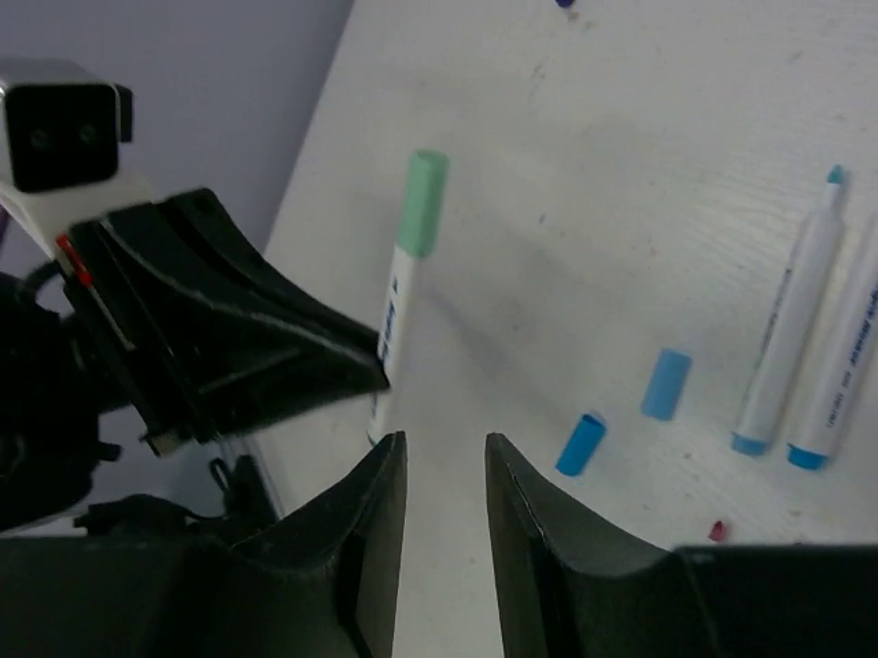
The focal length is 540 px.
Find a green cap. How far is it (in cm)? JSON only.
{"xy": [428, 165], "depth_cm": 15.0}
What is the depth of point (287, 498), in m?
0.500
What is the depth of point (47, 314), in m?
0.255
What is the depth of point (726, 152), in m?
0.233
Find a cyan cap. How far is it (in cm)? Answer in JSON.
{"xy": [663, 394], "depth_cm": 23.5}
